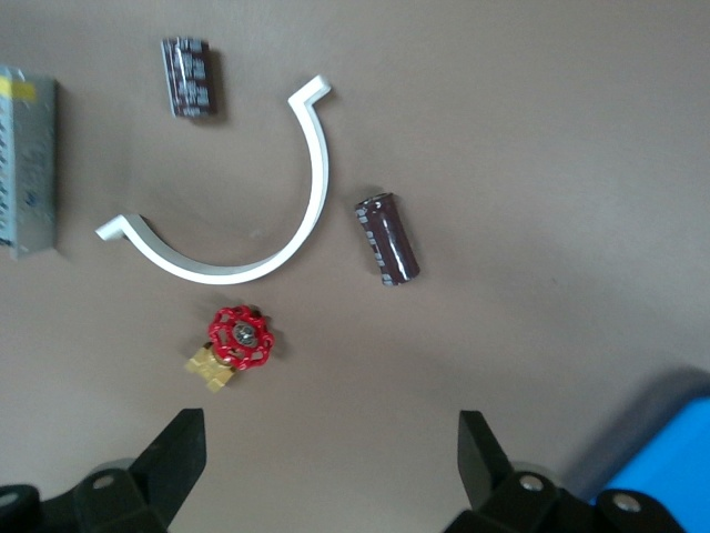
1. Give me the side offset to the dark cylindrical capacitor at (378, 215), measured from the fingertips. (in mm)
right: 24 mm
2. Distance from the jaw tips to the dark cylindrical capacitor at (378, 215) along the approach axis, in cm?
14.0 cm
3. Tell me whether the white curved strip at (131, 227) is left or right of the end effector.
left
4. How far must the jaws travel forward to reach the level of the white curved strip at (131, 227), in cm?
15.4 cm
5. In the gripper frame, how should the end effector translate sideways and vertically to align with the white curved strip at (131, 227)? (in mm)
left: 155 mm / up: 81 mm
